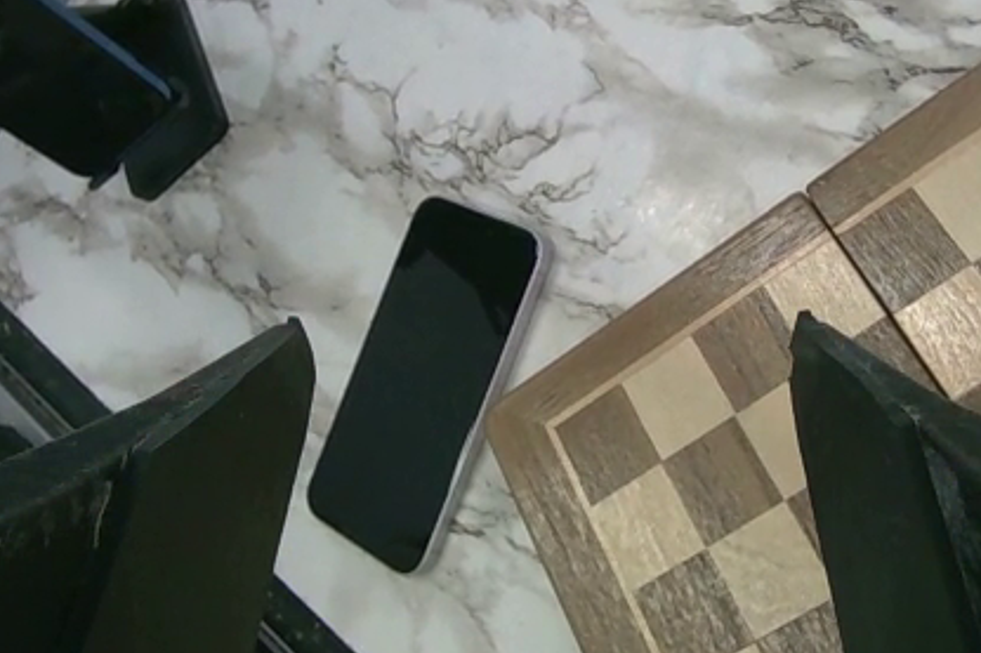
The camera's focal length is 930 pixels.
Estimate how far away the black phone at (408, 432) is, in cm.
37.6
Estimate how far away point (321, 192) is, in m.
0.445
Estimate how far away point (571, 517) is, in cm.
31.8
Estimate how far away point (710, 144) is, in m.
0.355
